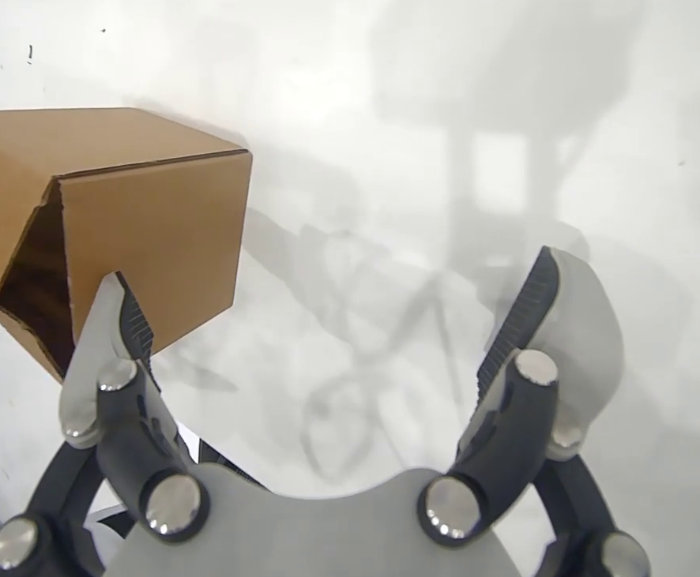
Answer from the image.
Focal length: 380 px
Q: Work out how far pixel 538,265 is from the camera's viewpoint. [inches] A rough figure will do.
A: roughly 4 in
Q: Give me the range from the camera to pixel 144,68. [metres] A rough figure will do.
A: roughly 0.16 m
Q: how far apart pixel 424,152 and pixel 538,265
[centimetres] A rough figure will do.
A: roughly 5 cm
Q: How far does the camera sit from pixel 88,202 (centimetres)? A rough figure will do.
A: roughly 9 cm
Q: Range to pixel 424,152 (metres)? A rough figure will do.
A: roughly 0.12 m
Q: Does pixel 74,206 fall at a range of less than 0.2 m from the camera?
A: yes
